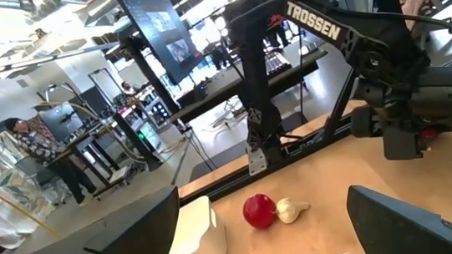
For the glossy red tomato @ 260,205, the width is 6.9 centimetres.
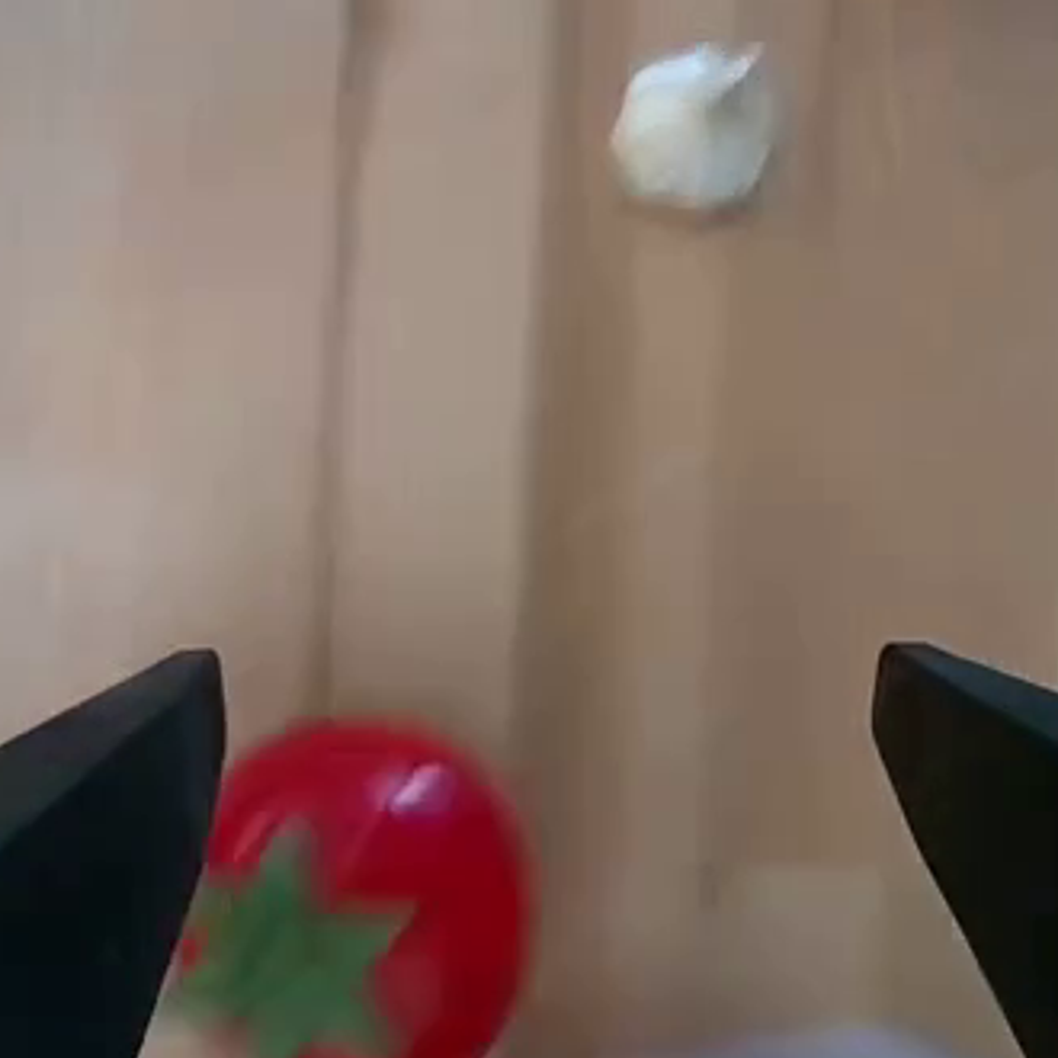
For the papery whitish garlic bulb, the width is 3.7 centimetres.
